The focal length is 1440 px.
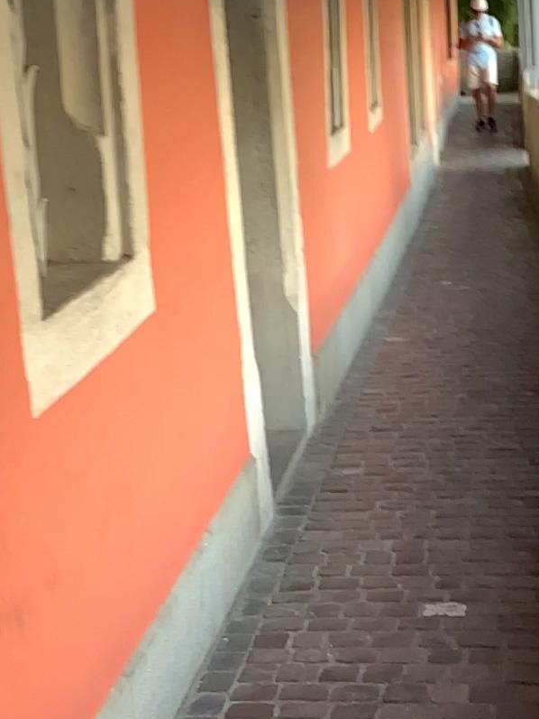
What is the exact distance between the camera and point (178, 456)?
11.2 feet

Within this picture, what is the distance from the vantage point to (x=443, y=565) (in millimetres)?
3786

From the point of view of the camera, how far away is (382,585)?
370cm

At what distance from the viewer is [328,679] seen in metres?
3.17

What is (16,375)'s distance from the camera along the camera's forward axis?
2.35 metres

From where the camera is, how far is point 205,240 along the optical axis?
3754mm

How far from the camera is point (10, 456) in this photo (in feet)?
7.52

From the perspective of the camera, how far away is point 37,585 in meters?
2.37

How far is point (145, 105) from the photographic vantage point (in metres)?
3.25
